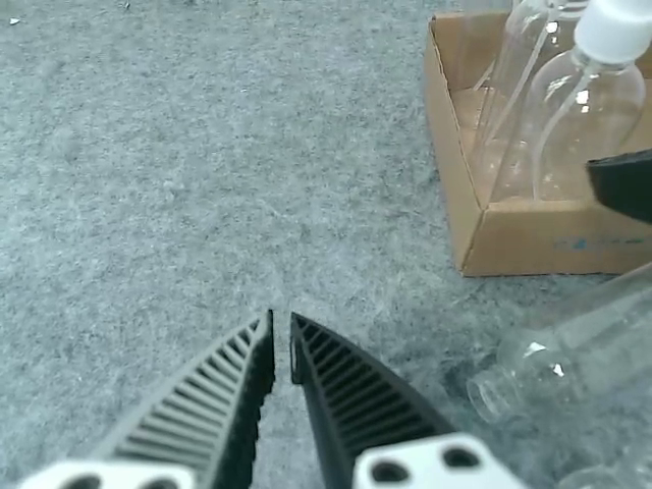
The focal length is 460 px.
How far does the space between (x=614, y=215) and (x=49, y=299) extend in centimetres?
27.7

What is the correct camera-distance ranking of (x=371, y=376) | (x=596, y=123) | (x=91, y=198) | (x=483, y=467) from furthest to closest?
(x=91, y=198) → (x=596, y=123) → (x=371, y=376) → (x=483, y=467)

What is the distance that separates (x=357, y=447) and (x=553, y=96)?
17.0 centimetres

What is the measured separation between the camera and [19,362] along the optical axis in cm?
23.0

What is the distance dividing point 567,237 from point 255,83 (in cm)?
23.1

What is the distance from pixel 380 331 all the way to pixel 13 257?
0.21m

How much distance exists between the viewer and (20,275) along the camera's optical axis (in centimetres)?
25.8

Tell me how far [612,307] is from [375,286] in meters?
0.10

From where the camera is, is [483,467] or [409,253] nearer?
[483,467]

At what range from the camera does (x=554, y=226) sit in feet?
0.65

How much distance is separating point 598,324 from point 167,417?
0.595 feet

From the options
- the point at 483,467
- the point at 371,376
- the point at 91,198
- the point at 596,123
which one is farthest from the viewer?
the point at 91,198

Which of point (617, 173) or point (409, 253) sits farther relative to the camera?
point (409, 253)

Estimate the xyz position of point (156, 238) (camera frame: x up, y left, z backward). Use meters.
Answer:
(0.006, 0.097, -0.262)

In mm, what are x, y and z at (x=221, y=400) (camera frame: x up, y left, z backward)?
(-31, 21, -95)

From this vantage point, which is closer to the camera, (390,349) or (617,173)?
(617,173)

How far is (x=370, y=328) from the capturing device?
0.23m

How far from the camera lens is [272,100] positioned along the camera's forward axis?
1.044ft

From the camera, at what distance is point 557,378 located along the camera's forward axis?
189 mm

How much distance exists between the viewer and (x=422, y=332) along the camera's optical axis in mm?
222

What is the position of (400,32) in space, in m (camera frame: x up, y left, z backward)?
(0.167, -0.058, -0.354)

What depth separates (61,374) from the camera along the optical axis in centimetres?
22.4

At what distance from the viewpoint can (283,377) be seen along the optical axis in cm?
21.7
